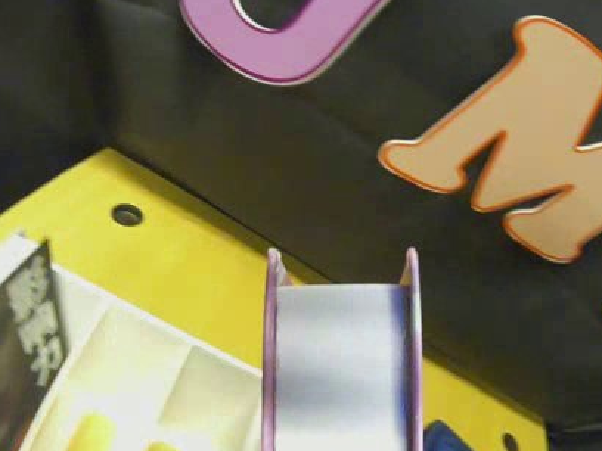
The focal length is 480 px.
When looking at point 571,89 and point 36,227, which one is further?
point 36,227

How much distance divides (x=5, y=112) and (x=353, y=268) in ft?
2.147

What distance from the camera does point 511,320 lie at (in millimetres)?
704

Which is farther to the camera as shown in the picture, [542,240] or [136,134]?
[136,134]

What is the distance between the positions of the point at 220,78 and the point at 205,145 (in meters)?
0.132

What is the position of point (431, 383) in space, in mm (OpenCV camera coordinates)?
(237, 322, 787)

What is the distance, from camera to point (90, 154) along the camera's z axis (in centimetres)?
83.5

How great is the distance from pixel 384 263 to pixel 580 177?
1.089 ft

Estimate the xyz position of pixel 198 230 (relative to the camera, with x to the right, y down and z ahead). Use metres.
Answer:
(-0.175, 0.005, 0.802)

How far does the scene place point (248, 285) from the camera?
2.495ft

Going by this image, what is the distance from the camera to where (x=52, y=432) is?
40.3 centimetres

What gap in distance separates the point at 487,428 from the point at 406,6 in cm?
81.5

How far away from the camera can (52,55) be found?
0.607 metres

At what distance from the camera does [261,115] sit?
610 mm

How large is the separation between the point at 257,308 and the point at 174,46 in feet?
1.515

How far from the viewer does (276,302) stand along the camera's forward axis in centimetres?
10.5

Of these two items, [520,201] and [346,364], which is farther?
[520,201]

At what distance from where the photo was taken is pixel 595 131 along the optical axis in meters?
0.452

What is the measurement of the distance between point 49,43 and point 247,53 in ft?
1.039

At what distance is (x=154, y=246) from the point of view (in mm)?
724

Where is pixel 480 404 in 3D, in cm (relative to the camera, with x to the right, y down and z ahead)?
(35.2, 38.8, 81.3)

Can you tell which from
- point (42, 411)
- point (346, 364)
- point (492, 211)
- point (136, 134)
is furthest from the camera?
point (136, 134)

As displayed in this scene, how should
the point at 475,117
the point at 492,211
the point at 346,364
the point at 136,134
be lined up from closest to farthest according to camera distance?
the point at 346,364 → the point at 475,117 → the point at 492,211 → the point at 136,134
